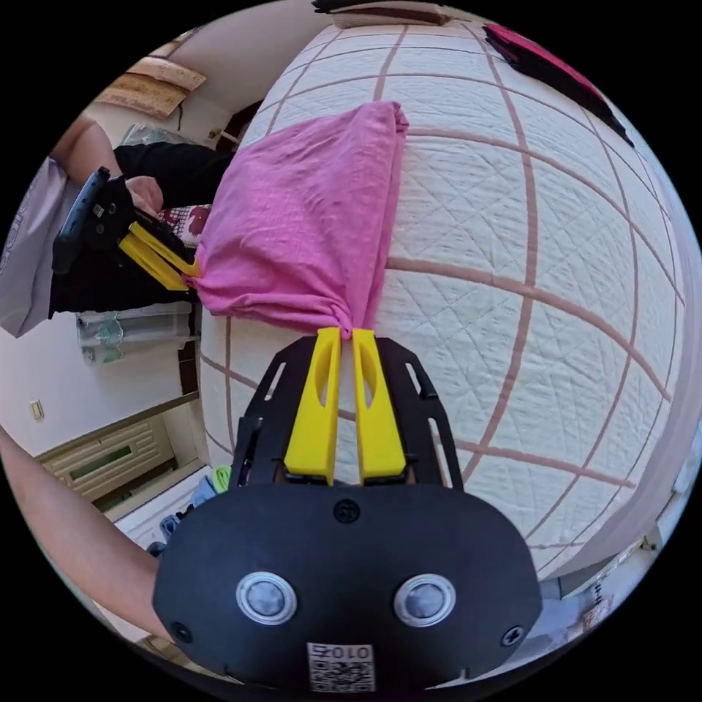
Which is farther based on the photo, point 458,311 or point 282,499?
point 458,311

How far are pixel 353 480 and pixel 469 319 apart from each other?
0.259 meters

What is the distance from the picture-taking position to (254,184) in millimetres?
184

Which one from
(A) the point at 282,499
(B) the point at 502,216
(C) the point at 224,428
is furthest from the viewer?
(C) the point at 224,428

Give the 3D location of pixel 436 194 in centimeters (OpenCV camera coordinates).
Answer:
(8.8, -16.8, 15.8)

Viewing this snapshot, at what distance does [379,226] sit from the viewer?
0.176 m

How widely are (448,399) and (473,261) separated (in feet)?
0.468

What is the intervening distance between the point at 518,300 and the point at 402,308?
0.396 ft

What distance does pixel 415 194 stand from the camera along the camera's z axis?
16.5cm

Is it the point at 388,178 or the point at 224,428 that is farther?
the point at 224,428

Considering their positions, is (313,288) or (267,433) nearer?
(267,433)

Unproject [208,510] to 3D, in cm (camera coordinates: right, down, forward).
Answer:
(-4.2, 4.4, 4.1)

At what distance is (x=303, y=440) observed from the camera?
0.068 meters

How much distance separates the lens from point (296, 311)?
0.201 m

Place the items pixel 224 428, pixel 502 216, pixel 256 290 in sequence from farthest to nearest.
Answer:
pixel 224 428 → pixel 256 290 → pixel 502 216

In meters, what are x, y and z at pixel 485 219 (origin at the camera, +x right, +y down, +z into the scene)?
(0.133, -0.138, 0.149)

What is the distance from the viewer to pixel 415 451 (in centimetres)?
6.5

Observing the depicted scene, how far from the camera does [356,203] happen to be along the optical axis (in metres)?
0.173

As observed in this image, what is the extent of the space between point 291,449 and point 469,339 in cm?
18.7

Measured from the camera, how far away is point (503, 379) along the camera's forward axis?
177 mm

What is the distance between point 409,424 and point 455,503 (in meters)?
0.033

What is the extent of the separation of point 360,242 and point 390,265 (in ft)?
0.127

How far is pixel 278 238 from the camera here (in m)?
0.197
